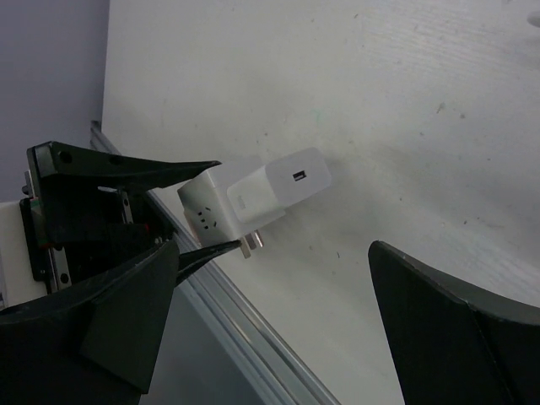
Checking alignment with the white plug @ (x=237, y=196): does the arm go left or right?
left
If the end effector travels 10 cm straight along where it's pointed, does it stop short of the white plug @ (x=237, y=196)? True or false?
False.
